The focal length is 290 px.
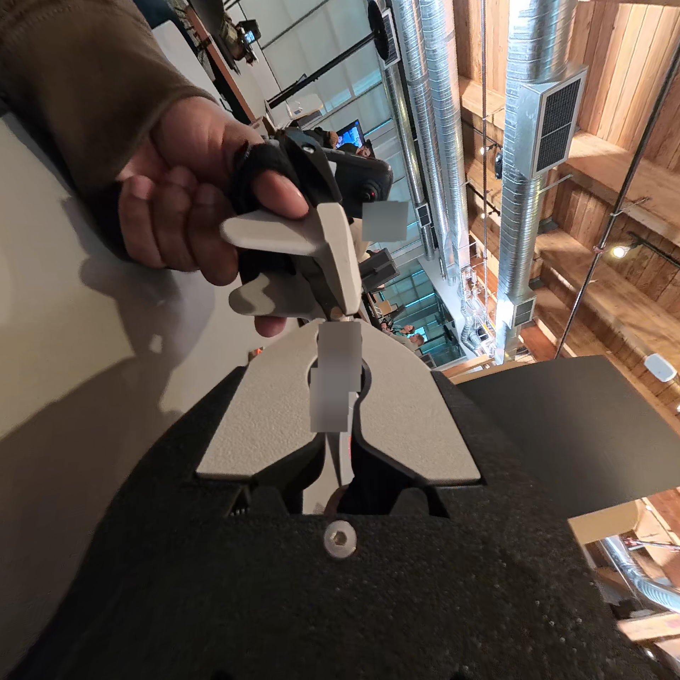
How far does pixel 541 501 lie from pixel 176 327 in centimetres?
20.3

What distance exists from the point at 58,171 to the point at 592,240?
4.672 metres

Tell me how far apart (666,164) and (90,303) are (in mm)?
3836

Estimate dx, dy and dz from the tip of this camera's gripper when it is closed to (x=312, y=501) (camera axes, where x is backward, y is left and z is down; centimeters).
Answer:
(-10.8, 2.4, 15.1)

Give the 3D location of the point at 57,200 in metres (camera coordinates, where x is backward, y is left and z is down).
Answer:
(-0.149, 0.147, -0.073)

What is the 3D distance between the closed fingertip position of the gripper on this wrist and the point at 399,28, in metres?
5.826

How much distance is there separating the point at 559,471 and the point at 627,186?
105.46 inches

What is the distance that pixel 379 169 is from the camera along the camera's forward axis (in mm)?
219

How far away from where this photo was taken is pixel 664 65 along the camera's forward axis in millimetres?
2061

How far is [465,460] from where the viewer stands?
0.068 metres

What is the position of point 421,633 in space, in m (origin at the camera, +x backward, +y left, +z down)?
(-0.040, -0.012, 0.042)

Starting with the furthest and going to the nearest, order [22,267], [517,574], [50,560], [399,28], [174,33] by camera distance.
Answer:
[399,28] > [174,33] > [22,267] > [50,560] > [517,574]

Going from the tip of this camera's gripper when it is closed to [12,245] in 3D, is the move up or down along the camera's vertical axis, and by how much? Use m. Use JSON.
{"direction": "up", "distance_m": 0.032}

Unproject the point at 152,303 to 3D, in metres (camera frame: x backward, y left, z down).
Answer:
(-0.179, 0.117, -0.023)

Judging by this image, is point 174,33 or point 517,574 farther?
point 174,33

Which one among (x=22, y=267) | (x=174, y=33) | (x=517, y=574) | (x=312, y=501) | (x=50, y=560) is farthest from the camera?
(x=174, y=33)

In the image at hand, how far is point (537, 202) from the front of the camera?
117.43 inches

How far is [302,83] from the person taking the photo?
281.9cm

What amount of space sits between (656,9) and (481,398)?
333.7cm

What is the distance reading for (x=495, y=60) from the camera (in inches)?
133.45

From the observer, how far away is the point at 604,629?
44 mm

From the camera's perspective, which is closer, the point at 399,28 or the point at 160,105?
the point at 160,105

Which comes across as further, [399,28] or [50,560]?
[399,28]

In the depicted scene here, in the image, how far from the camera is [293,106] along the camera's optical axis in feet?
6.431

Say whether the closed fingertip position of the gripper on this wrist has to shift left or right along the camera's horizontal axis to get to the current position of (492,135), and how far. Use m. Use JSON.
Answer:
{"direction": "right", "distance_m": 2.141}

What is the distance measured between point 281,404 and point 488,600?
0.059 m

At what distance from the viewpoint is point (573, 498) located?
50.3 cm
